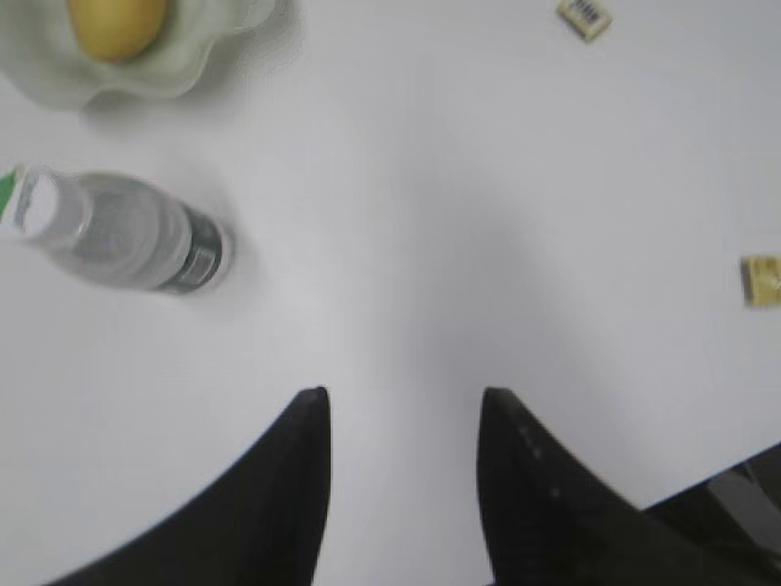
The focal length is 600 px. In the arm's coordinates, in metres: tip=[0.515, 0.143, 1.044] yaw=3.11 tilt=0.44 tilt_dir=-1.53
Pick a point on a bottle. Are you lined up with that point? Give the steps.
Bottle: pixel (110, 228)
Spot straight below the gripper: (410, 356)
Offset right in the image ≈ -0.137 m
Offset up in the image ≈ 0.064 m
Image right, in the arm's axes = (cos(yaw), sin(yaw)) = (cos(3.11), sin(3.11)) = (-1.000, 0.032)
Image up, in the arm's axes = (-sin(yaw), cos(yaw)) = (-0.032, -1.000)
Move = offset right * image right + offset up * image up = -0.137 * (-1.000, 0.032) + 0.064 * (-0.032, -1.000) = (0.135, -0.068) m
New position = tip + move = (0.515, 0.143) + (0.135, -0.068) = (0.650, 0.075) m
Distance to move = sqrt(0.135^2 + (-0.068)^2) = 0.151 m
Lined up (within 0.02 m)? 0.151 >= 0.02, so no
